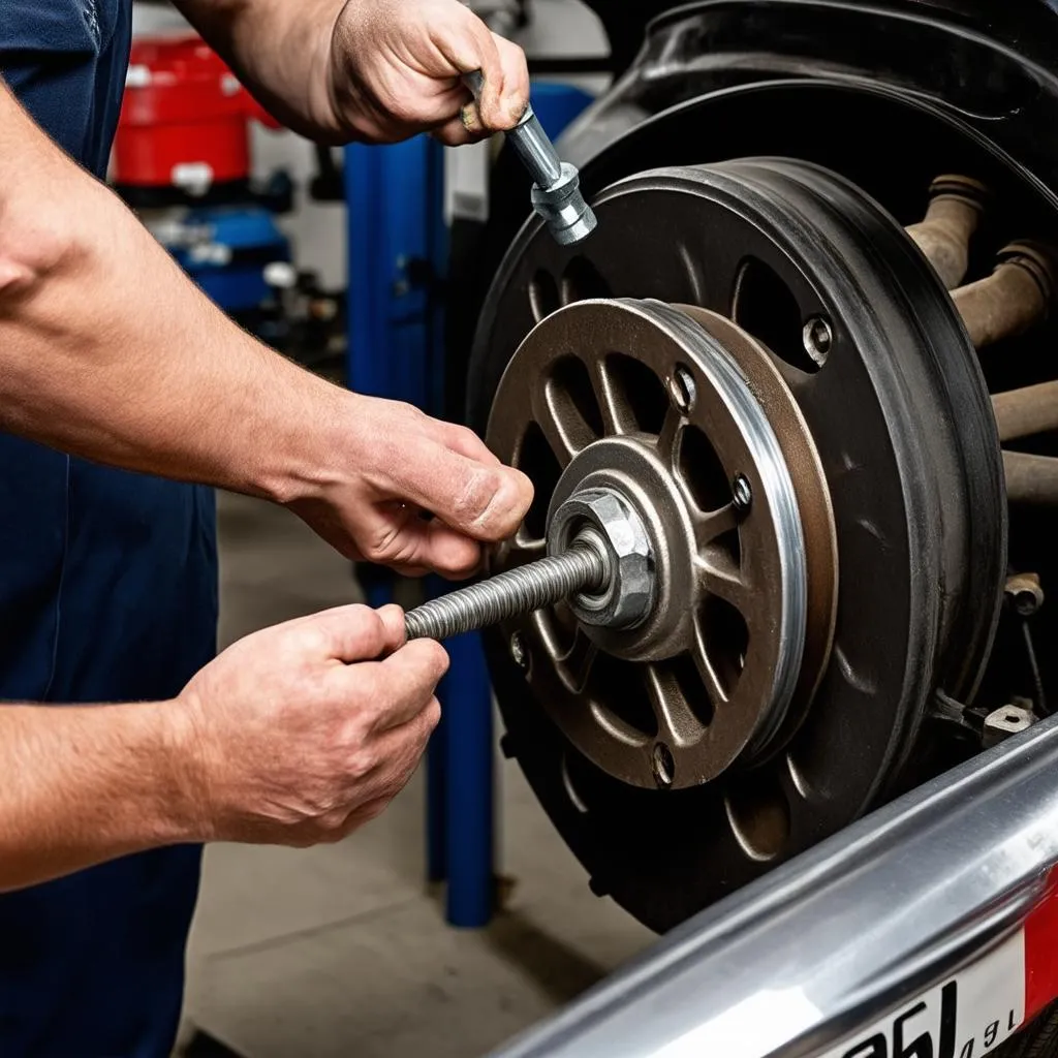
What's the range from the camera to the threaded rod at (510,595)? about 120.8 centimetres
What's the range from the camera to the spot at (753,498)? about 118.3 centimetres
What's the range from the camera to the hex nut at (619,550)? about 122.9 centimetres
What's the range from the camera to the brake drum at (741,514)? about 119.7 centimetres
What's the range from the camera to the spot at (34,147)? about 111.3 centimetres
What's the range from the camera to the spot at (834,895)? about 99.5 centimetres
